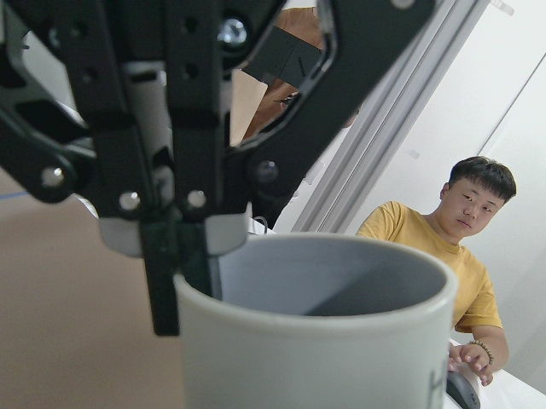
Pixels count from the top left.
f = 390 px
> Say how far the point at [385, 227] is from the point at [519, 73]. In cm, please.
144.0 cm
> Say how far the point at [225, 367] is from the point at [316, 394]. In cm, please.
2.1 cm
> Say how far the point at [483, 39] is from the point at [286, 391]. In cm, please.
249.0 cm
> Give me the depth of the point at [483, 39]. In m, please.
2.111 m
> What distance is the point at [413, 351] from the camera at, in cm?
9.2 cm
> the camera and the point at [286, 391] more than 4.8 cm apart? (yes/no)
yes
